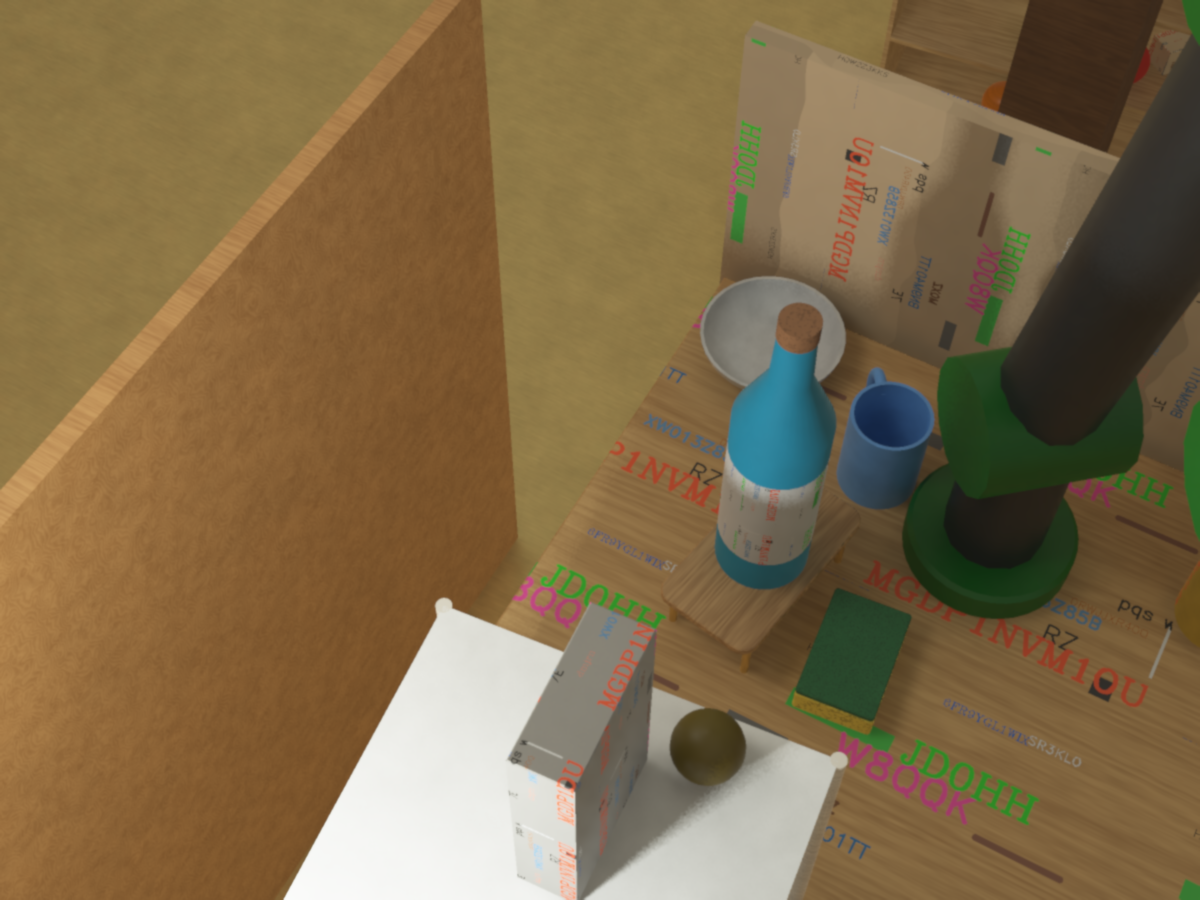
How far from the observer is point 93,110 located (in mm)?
2708

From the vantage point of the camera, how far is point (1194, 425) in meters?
0.85

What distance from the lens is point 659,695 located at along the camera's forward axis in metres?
1.04

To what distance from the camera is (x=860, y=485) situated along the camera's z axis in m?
1.44

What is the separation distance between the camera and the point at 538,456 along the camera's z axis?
2.35 metres

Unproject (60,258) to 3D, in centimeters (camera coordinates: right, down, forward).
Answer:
(-81.4, -28.9, 253.9)

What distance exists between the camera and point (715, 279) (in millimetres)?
2524

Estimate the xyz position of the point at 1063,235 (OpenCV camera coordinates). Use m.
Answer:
(0.374, -0.173, 1.358)

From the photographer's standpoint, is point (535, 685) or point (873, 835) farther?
point (873, 835)

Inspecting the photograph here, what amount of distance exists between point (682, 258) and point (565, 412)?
33.3 cm

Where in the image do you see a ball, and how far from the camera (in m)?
[707, 747], 0.974 m

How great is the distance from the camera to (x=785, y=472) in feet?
3.93

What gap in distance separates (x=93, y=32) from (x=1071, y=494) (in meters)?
1.98

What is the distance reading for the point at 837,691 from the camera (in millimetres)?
1327

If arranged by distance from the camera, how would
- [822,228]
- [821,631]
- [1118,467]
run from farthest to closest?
[822,228] > [821,631] > [1118,467]

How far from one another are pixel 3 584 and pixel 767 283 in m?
0.73

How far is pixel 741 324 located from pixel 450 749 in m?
0.65

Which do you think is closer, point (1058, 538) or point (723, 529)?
point (723, 529)

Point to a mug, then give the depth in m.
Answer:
(889,426), 1.464 m
